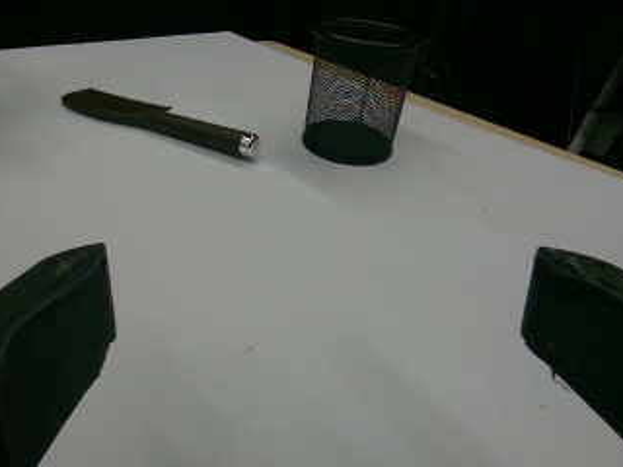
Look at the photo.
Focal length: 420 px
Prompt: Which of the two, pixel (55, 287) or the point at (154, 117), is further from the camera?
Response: the point at (154, 117)

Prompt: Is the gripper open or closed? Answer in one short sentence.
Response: The gripper is open.

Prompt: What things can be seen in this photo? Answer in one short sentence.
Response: A dark, knife-like object with a shiny end and a black mesh holder are on a white table, with two dark gripper fingers in front.

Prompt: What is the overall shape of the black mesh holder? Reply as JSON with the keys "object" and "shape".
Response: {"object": "black mesh holder", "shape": "roughly cylindrical, slightly wider at the top"}

